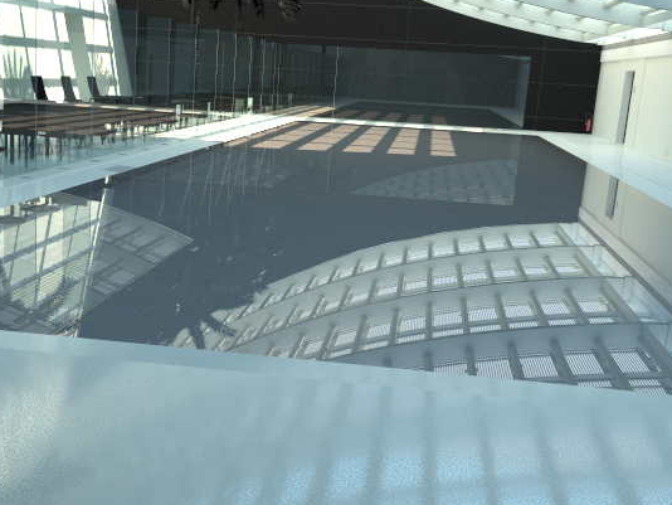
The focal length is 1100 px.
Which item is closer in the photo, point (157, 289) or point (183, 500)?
point (183, 500)

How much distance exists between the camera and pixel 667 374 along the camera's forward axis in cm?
715

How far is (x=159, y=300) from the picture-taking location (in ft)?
27.0

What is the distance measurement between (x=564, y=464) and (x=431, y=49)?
3940 cm

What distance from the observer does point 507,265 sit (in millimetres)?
11099

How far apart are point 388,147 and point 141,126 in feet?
25.2

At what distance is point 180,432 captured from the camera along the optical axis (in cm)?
510

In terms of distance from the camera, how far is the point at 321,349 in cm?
711

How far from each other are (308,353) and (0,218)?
609 cm

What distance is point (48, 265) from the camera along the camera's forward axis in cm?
934

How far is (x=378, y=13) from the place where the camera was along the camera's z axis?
4346 centimetres

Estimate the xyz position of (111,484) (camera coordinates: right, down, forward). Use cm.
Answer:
(-92, 95, 438)

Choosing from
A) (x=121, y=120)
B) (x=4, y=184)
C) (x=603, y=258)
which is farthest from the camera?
(x=121, y=120)

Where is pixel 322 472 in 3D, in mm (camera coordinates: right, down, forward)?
(-55, 957, 4720)

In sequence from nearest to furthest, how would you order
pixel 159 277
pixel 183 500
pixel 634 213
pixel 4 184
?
1. pixel 183 500
2. pixel 159 277
3. pixel 4 184
4. pixel 634 213

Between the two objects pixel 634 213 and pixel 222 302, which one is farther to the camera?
pixel 634 213

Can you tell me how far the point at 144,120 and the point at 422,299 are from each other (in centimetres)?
1500

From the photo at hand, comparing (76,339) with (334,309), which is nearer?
(76,339)

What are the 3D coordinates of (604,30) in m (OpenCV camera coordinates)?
(8.34, -6.83, 36.50)

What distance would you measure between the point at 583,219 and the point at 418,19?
29.1 metres

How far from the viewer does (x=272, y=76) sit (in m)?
41.1

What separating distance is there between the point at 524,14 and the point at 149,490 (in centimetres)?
3399

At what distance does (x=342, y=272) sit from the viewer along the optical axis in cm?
1001
